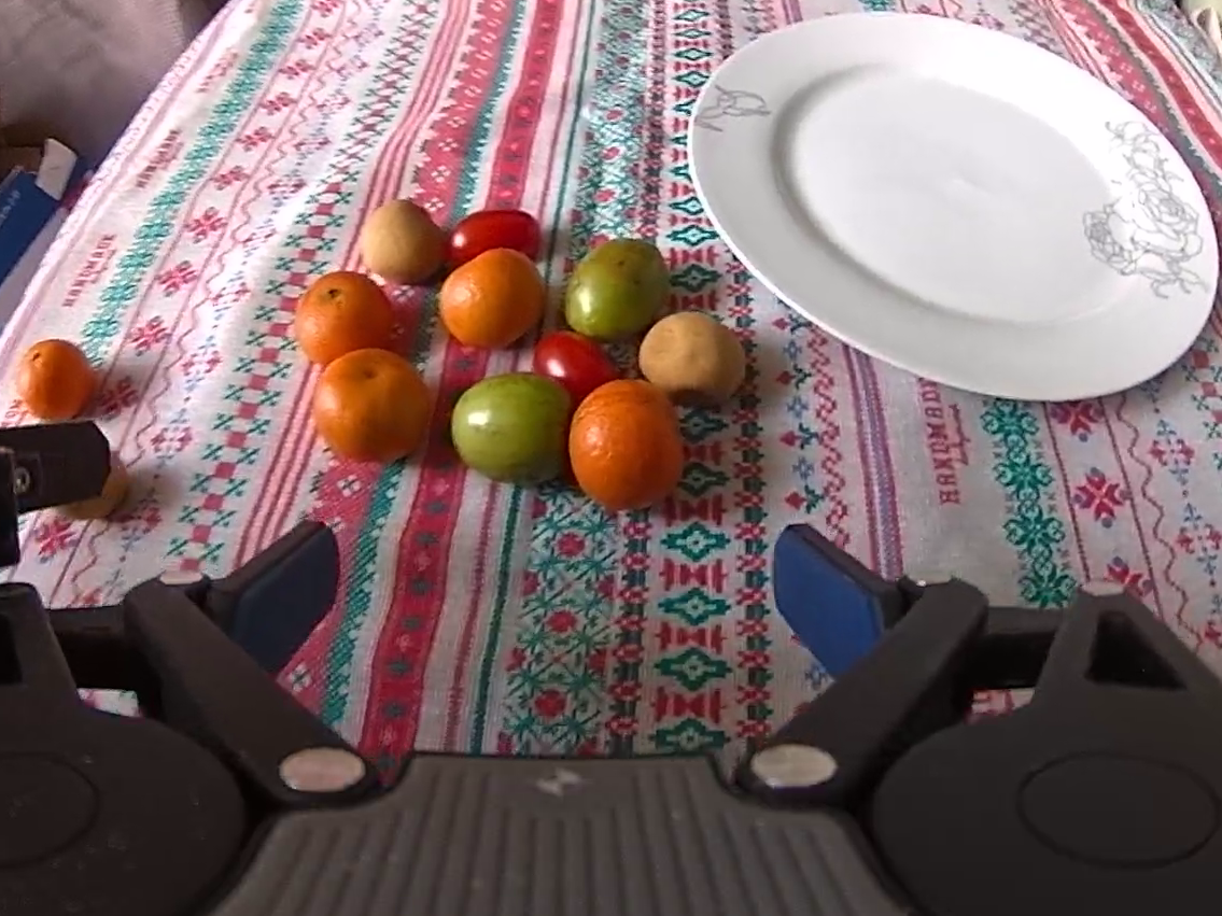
If a detector's box for the small tan fruit located at x=689, y=353 landed squarely on the orange located at x=373, y=402, is the box displaced to the left or right of where it belongs?
A) left B) right
Answer:
A) left
If the small tan fruit located at x=689, y=353 is struck on the side facing away from the orange located at x=373, y=402, which way does it get knocked from the camera's view, right or left?
A) right B) left
Answer:
B) left
